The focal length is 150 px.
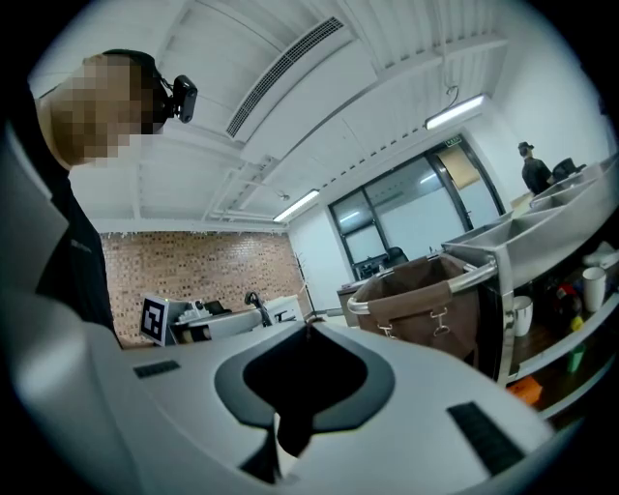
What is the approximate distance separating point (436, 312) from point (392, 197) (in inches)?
132.41

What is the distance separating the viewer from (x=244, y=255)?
3.069 m

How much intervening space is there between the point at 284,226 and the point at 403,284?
3915mm

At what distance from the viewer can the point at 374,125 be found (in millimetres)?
1855

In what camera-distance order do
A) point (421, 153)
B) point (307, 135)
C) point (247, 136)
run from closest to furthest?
point (247, 136)
point (307, 135)
point (421, 153)

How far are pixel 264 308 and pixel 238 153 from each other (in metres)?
2.304

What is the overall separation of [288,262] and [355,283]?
7.075 feet

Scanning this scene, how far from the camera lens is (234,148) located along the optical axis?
163.6 cm

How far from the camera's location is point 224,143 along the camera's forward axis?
1503 millimetres

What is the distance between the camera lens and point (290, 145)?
5.023ft

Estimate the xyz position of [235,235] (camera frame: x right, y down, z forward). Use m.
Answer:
(-1.649, -0.256, 3.072)

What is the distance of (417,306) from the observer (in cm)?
21.9

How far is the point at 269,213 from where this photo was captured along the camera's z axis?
11.504ft

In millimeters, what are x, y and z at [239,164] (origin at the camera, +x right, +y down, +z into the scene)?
(-928, -1097, 1692)

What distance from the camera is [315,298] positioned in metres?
3.840

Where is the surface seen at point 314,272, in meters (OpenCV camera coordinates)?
(0.159, 0.677, 3.834)

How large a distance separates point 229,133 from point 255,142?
0.962 ft

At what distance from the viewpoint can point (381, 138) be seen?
2.203 m

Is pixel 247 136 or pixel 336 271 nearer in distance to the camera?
pixel 247 136

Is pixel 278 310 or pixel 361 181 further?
pixel 361 181

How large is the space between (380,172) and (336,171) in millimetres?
1049

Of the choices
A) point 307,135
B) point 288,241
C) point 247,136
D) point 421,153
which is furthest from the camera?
point 288,241
